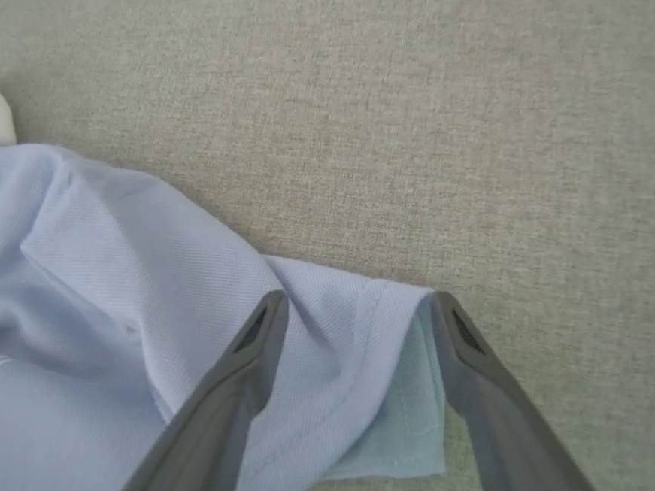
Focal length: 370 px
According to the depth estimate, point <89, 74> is 19.8 cm from the camera.
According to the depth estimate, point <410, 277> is 12.8 cm from the camera.
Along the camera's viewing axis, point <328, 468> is 10.1 cm out.
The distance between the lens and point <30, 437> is 11.2 cm.
